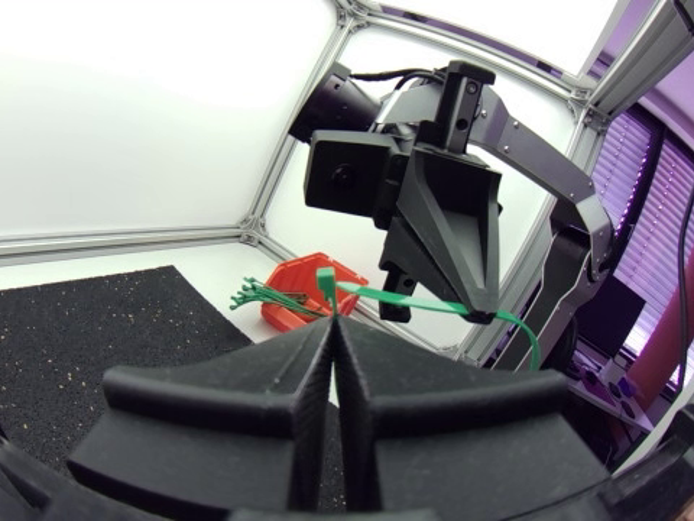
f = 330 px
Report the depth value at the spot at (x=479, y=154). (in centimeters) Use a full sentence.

The spot at (x=479, y=154) sits 73.5 cm from the camera.

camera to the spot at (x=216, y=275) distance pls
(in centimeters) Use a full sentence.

The spot at (x=216, y=275) appears at a camera distance of 70.9 cm.

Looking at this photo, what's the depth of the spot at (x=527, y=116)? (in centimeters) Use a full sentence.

The z-distance from the camera to the spot at (x=527, y=116) is 66.8 cm.

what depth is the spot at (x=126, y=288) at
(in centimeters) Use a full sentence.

Seen from the camera, the spot at (x=126, y=288) lies at a depth of 47.9 cm.

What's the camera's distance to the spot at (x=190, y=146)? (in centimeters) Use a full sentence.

The range from the camera to the spot at (x=190, y=146) is 65.0 cm.

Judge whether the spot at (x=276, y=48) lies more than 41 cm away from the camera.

Yes

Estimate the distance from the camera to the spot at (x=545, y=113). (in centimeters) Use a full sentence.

Looking through the camera, the spot at (x=545, y=113) is about 64.7 cm away.

